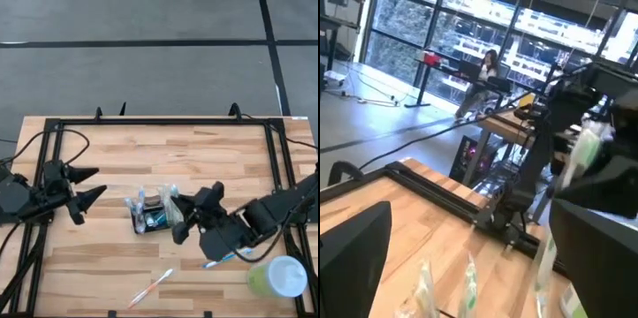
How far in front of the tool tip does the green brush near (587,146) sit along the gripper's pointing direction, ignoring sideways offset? The green brush near (587,146): 18.4 centimetres.
